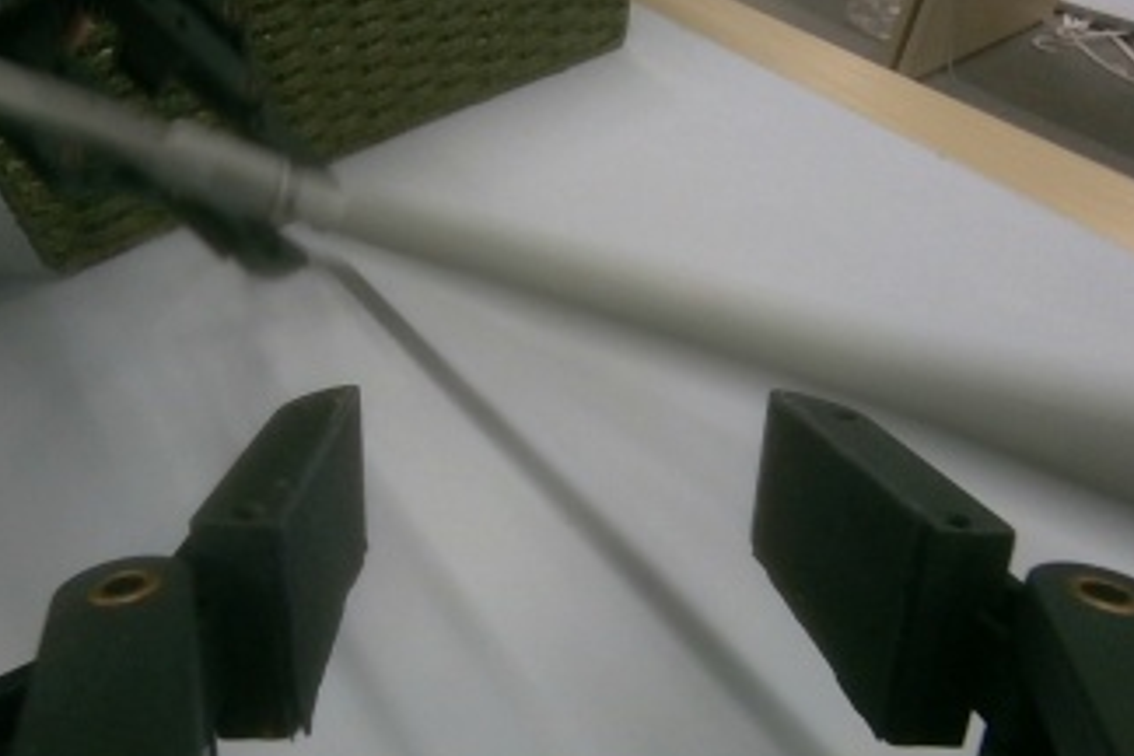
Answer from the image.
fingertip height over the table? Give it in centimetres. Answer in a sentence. I'd estimate 14.6 centimeters.
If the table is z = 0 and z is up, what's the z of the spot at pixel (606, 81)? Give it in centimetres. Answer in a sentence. Its height is 0.0 centimeters.
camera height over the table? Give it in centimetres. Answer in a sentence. The camera is at 23.8 centimeters.
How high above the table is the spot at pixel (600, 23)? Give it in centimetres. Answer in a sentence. Its height is 2.1 centimeters.
